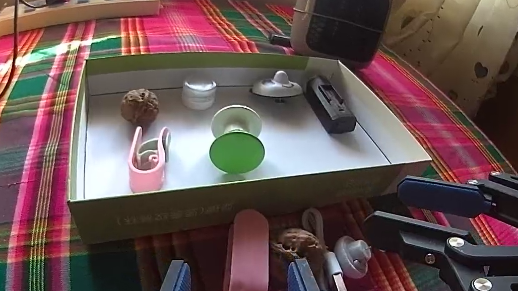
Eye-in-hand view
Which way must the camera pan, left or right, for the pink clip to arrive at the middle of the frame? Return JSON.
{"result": "left"}
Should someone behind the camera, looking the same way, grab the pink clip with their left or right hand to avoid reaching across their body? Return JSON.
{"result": "left"}
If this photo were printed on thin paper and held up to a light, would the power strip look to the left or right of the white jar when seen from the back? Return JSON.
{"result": "right"}
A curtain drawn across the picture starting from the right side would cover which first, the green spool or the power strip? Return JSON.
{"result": "the green spool"}
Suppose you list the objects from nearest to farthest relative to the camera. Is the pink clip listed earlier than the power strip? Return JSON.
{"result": "yes"}
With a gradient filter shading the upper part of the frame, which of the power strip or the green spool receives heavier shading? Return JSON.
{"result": "the power strip"}
